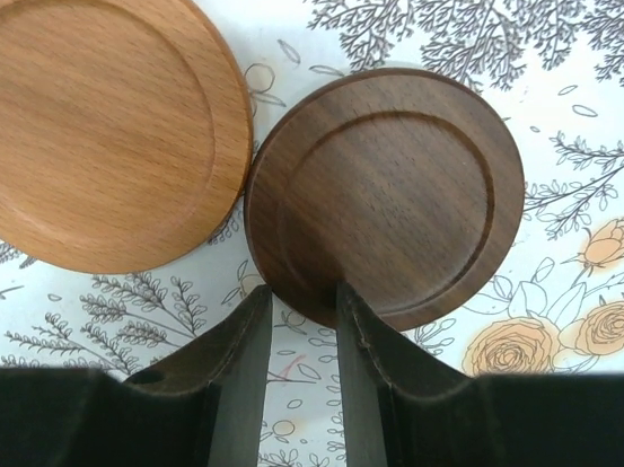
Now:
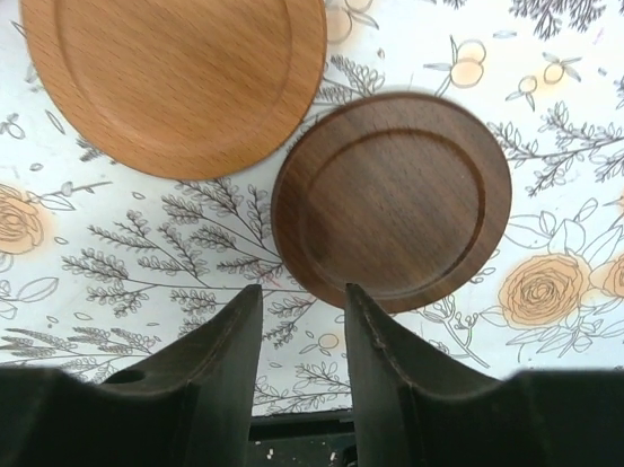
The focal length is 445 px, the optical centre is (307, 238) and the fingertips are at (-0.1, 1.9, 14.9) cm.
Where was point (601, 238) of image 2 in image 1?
[565, 297]
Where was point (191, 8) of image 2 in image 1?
[98, 97]
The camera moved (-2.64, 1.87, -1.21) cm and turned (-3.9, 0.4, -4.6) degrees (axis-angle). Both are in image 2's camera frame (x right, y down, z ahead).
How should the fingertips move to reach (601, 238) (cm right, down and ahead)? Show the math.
In image 1: (565, 297)
Lens distortion: small
Without the rotation = (565, 297) rotated by (3.9, -0.4, 4.6) degrees = (555, 286)
Disparity in y = 286 − 238 = 48 px
Pixels from centre = 286 − 238 = 48 px
Depth = (focal length × move down − pixels from centre × move ahead) / disparity = (445 × 1.87 − 48 × (-1.21)) / 48 = (832.15 − (-58.08)) / 48 = 890.23 / 48 = 18.5 cm
Right of the camera ≈ 12.4 cm
Down from the camera ≈ 0.0 cm
Offset = (right, down, depth) − fingertips = (12.4, 0.0, 18.5) − (-0.1, 1.9, 14.9) = (12.5, -1.9, 3.6) cm
Is that point where the fingertips would close? no
